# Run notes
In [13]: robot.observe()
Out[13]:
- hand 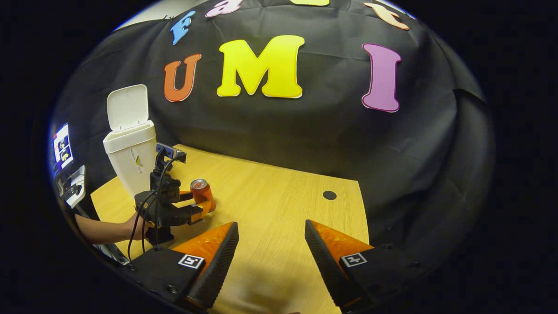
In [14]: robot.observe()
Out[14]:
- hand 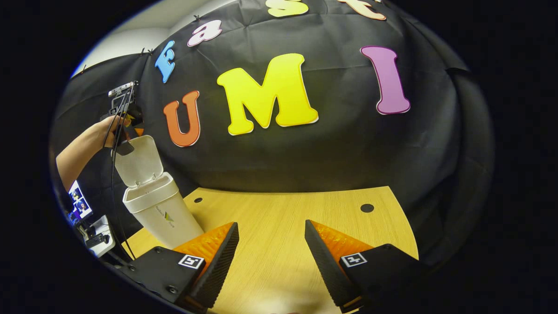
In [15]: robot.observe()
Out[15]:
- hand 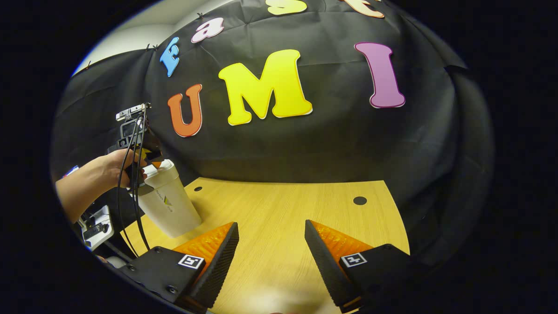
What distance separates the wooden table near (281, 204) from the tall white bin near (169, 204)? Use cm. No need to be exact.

41

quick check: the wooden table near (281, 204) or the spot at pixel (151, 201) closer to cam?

spot at pixel (151, 201)

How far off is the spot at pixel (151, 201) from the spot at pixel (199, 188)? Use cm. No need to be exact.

42

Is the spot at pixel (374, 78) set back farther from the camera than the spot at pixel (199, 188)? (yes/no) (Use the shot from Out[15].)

no

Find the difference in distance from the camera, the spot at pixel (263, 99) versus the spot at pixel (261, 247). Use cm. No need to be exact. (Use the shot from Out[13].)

19

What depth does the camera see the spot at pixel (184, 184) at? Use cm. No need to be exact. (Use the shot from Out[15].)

78

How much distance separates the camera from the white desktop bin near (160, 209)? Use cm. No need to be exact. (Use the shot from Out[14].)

30

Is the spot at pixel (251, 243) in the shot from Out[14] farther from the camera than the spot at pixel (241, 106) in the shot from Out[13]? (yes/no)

no

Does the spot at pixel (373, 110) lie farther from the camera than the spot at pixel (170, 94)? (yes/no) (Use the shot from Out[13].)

no

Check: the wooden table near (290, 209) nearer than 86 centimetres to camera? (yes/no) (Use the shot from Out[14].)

yes

